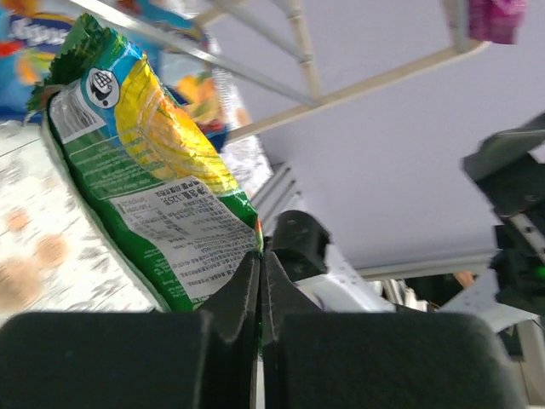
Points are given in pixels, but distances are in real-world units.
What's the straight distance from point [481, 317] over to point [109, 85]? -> 509mm.
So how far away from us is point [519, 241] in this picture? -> 307mm.
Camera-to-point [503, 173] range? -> 313mm.
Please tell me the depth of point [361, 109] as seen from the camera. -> 691mm.
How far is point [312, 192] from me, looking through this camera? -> 810mm.
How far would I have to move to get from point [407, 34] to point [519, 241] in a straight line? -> 434mm.
